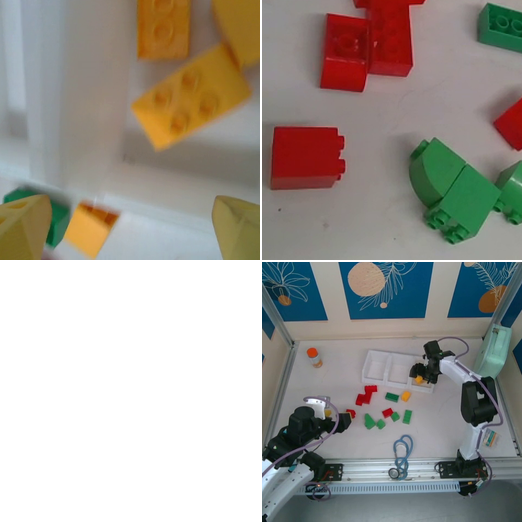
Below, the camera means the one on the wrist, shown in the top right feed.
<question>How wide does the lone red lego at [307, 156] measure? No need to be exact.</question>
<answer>Approximately 4 cm.</answer>
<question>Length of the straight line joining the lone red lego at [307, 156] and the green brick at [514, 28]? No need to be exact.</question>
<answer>Approximately 21 cm.</answer>
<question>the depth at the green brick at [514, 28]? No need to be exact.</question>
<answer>Approximately 39 cm.</answer>
